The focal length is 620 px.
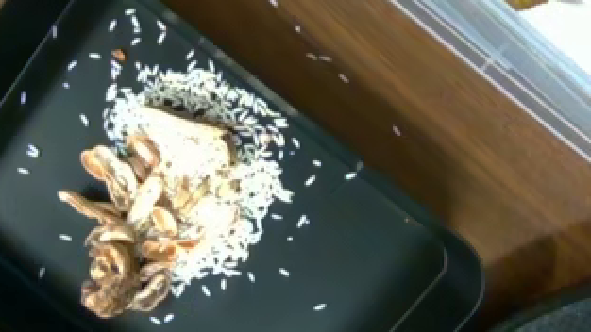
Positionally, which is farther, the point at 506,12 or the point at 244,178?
the point at 244,178

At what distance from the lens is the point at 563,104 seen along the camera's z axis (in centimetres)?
31.5

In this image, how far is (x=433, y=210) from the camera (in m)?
0.331

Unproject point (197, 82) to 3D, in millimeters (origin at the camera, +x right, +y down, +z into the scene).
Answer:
(-53, -45, 326)

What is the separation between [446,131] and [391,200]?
0.046m

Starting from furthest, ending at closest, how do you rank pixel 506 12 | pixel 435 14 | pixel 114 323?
pixel 114 323, pixel 435 14, pixel 506 12

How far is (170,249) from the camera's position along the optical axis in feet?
1.076

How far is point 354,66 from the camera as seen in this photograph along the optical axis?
32.5 cm

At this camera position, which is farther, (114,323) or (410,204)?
(114,323)

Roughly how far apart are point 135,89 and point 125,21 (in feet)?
0.120

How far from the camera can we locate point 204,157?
0.319 m

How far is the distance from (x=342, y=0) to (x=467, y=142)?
98 mm

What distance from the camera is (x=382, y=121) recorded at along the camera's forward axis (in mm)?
327

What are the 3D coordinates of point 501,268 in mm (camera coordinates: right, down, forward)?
(109, 55, 331)

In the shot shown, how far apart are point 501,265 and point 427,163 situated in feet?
0.220

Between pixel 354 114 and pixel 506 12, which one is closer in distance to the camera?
pixel 506 12

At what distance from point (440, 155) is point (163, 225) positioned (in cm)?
15.1

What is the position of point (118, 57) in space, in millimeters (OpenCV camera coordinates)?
(-96, -59, 327)

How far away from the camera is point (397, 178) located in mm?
330

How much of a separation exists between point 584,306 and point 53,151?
29.6cm

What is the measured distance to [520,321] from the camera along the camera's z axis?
32.5 cm

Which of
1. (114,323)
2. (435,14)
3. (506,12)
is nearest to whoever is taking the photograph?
(506,12)

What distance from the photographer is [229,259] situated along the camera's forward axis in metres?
0.336
